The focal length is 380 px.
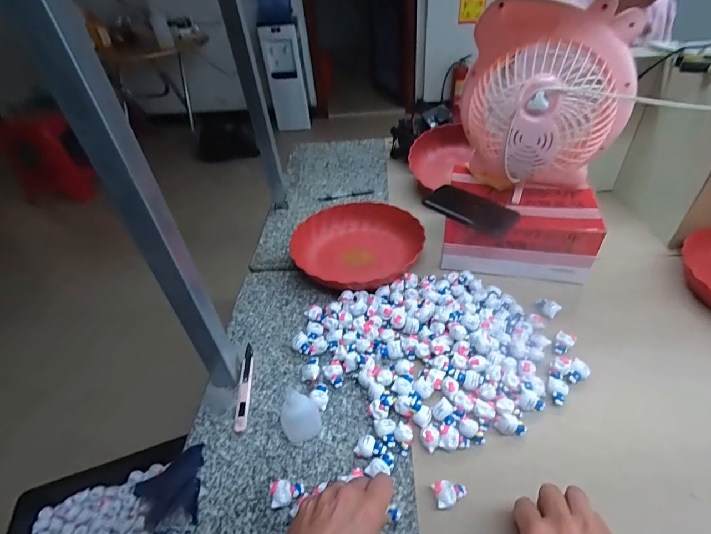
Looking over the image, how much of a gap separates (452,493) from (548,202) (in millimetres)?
483

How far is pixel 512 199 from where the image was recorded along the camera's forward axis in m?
0.637

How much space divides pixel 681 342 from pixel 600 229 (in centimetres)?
20.0

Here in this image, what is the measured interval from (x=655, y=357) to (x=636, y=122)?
49.1cm

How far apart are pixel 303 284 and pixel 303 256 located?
0.172ft

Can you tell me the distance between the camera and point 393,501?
402 mm

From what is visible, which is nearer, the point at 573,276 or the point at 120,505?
the point at 573,276

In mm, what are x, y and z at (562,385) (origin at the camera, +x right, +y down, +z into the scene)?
(267, 153, 470)

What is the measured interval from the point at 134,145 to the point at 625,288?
0.719 meters

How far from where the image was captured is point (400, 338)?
0.556 meters

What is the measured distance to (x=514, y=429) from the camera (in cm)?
43.4

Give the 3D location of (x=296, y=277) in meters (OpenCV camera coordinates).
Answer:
(-0.107, 0.019, 0.703)

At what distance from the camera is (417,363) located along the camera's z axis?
1.740ft

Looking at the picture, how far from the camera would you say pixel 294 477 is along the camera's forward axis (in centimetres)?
43.7

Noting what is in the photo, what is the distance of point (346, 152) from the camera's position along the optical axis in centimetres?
109.2

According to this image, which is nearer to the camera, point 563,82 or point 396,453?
point 396,453

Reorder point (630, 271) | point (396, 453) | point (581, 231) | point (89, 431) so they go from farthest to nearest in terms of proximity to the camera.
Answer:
point (89, 431) > point (630, 271) > point (581, 231) > point (396, 453)

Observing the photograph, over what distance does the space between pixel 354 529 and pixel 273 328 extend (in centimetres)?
34.8

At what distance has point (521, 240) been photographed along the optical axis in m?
0.595

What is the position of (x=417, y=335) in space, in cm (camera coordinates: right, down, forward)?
(9.3, 10.2, 55.6)

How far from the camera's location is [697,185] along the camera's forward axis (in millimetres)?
600

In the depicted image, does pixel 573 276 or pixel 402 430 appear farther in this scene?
pixel 573 276

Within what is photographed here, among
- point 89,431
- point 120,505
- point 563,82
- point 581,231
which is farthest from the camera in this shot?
point 89,431
